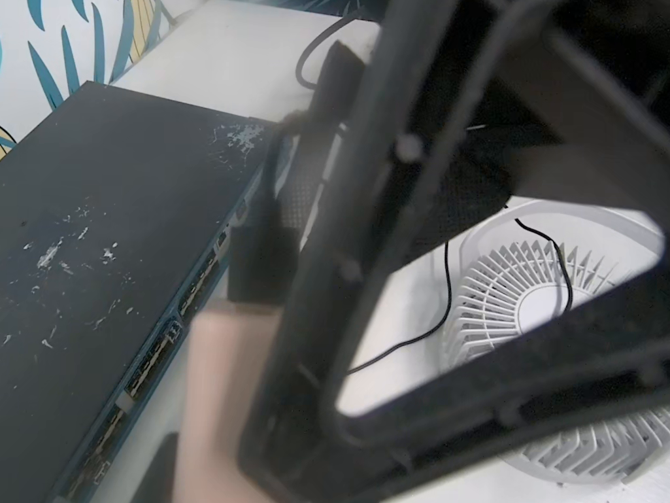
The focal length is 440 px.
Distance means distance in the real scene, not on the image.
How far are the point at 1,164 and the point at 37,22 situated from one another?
191 mm

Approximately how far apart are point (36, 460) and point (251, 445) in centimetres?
29.1

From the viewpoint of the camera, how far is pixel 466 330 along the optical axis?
11.98 inches

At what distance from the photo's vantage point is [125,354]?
0.31m

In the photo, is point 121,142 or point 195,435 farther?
point 121,142

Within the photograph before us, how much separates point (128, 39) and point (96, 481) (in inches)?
22.79

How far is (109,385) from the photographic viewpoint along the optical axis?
294 mm

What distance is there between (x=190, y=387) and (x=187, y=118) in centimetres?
43.4

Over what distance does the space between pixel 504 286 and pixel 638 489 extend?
0.13 meters

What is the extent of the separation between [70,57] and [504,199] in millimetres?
611

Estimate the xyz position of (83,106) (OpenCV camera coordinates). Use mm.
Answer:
(-303, -162, 467)

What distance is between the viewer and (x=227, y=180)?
0.40 metres

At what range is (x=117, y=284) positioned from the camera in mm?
339

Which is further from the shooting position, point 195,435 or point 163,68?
point 163,68

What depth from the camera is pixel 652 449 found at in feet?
0.90

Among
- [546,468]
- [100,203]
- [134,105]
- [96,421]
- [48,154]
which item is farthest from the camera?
[134,105]

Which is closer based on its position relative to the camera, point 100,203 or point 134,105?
point 100,203

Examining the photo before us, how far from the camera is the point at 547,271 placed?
0.32 meters

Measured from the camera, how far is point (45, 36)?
0.48 m

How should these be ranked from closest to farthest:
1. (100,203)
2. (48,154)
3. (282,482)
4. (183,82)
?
1. (282,482)
2. (100,203)
3. (48,154)
4. (183,82)

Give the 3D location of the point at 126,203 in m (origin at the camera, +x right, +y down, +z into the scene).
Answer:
(-0.199, -0.042, 0.386)

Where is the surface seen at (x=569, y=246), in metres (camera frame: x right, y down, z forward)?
(0.152, -0.007, 0.336)

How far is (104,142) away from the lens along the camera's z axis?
1.420 ft
